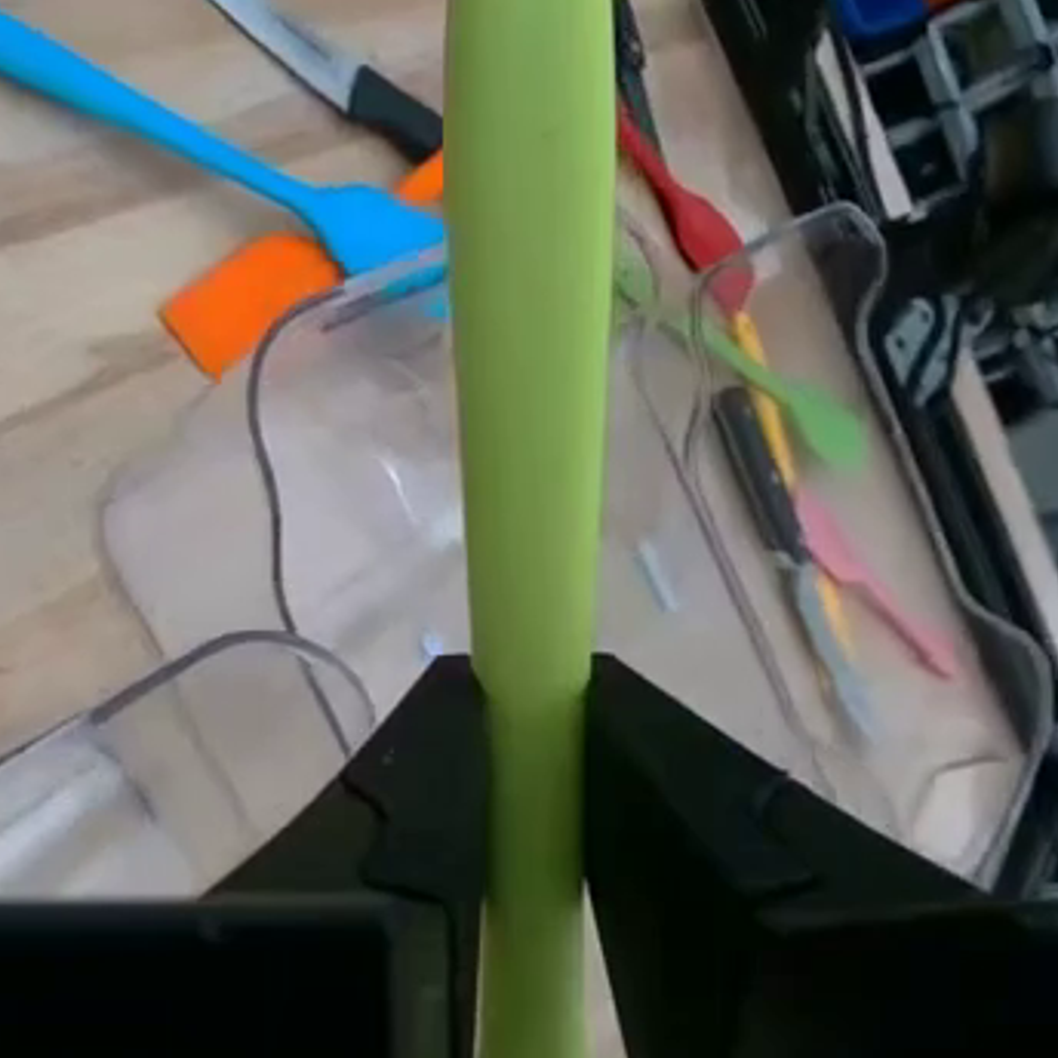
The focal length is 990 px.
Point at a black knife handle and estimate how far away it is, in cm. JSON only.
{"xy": [770, 502], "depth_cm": 52.0}
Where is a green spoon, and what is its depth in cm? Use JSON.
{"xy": [831, 429], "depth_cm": 58.0}
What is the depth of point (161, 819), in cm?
28.0
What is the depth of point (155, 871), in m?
0.28
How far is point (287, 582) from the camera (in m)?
0.32
